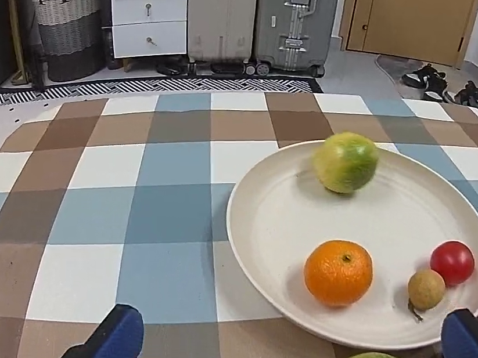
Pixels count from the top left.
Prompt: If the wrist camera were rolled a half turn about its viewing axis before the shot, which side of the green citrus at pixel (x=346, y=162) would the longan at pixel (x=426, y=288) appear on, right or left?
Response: left

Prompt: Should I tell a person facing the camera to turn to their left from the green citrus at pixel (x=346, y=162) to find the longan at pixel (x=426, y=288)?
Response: yes

